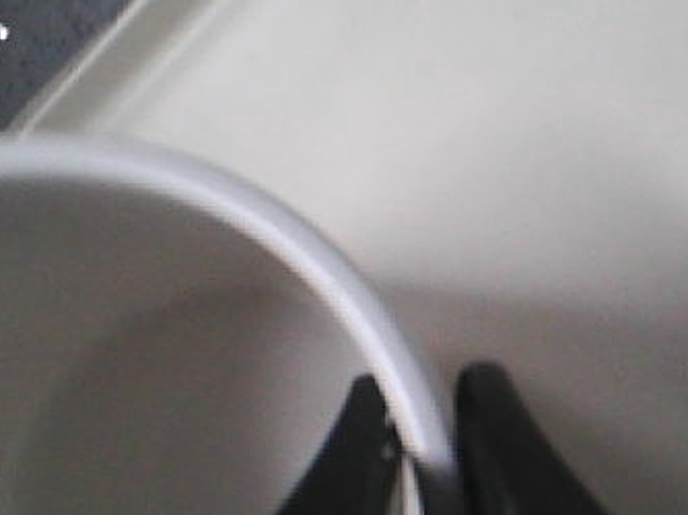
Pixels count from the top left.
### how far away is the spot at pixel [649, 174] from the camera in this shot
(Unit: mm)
Somewhere near 183 millimeters.

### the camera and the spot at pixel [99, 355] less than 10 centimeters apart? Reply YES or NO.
NO

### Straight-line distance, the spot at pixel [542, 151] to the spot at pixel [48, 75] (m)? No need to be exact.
They're about 0.15 meters apart.

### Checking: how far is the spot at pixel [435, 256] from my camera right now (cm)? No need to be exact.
20 centimeters from the camera.

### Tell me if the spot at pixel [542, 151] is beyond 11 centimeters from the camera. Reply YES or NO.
YES

